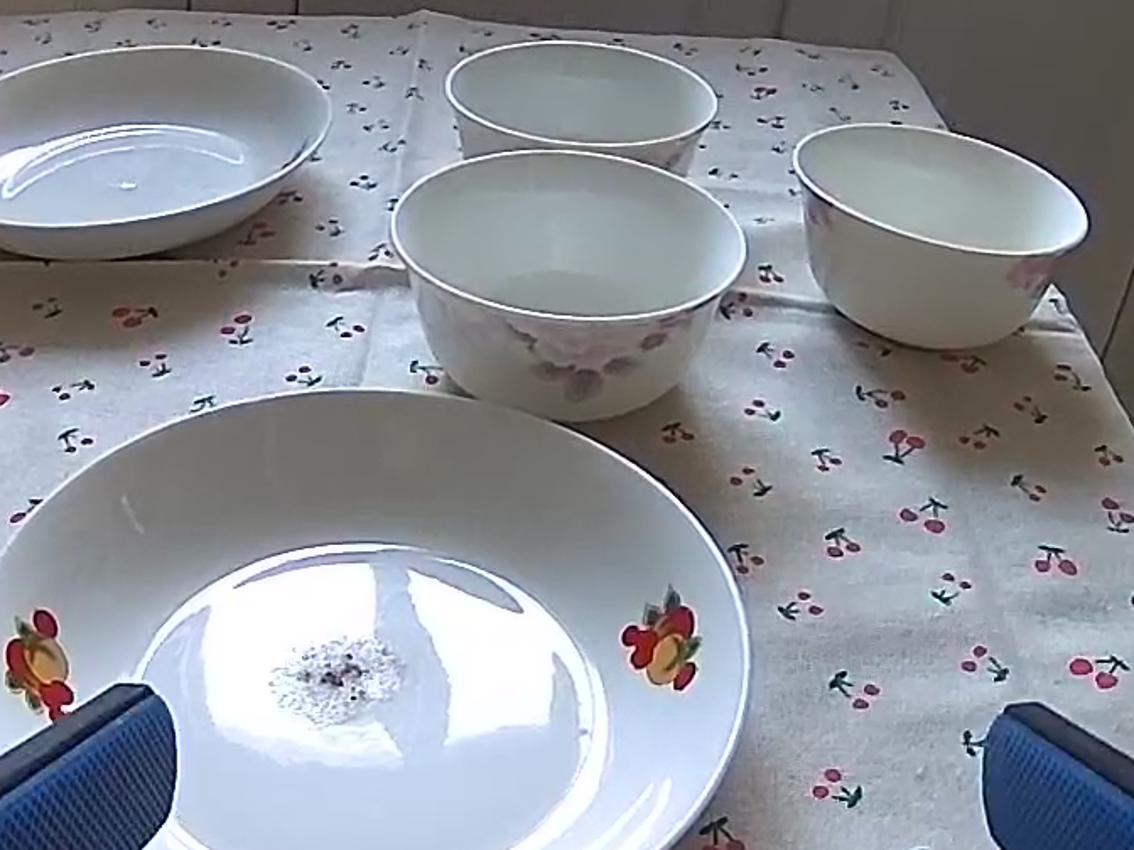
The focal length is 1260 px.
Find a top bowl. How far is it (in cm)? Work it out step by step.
Pixel: (603, 98)
Endpoints: (448, 93), (716, 113)
Apparent span = sqrt((716 - 448)^2 + (113 - 93)^2) = 269 px
Real span: about 11.1 cm
Depth = focal length * real span / apparent span = 1260 * 11.1 / 269 = 52.0 cm
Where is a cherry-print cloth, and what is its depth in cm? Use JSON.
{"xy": [949, 540], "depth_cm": 37.3}
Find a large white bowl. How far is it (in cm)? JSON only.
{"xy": [105, 152], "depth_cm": 54.1}
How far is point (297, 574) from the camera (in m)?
0.332
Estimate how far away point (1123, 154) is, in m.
1.038
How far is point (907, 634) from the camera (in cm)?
34.0
